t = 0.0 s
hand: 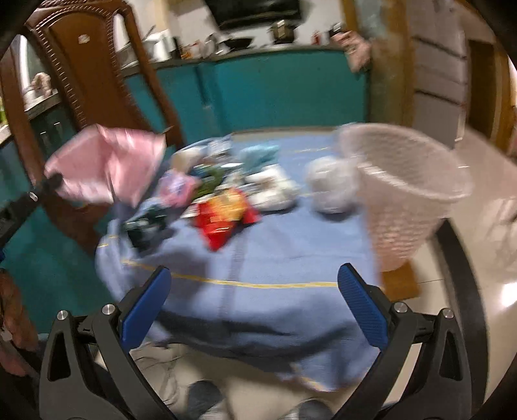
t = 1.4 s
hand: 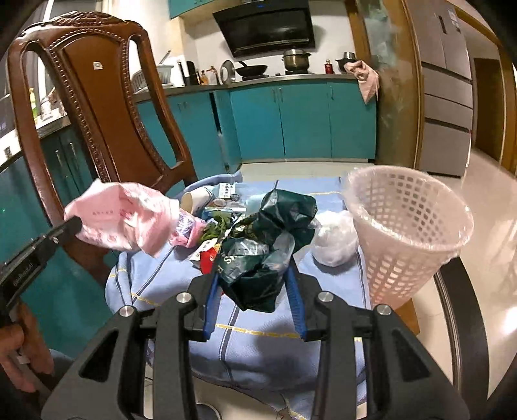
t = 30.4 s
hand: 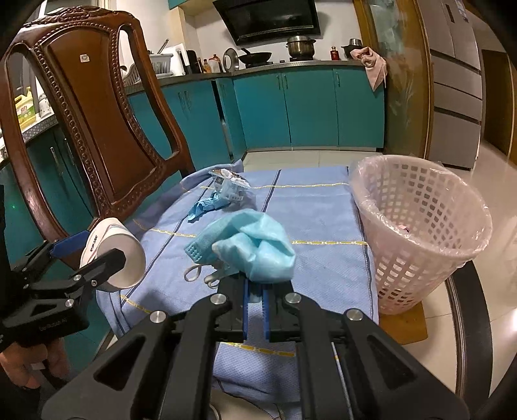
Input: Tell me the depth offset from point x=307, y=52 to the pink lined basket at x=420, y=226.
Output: -92.3 centimetres.
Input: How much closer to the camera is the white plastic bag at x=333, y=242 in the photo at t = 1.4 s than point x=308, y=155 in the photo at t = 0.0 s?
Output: 15.9 centimetres.
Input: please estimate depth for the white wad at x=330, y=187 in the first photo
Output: 22.8 centimetres.
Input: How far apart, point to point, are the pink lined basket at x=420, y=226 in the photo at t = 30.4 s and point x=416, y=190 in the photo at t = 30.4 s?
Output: 9.3 centimetres.
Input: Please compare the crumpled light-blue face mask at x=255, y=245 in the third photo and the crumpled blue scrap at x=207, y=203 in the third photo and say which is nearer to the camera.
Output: The crumpled light-blue face mask.
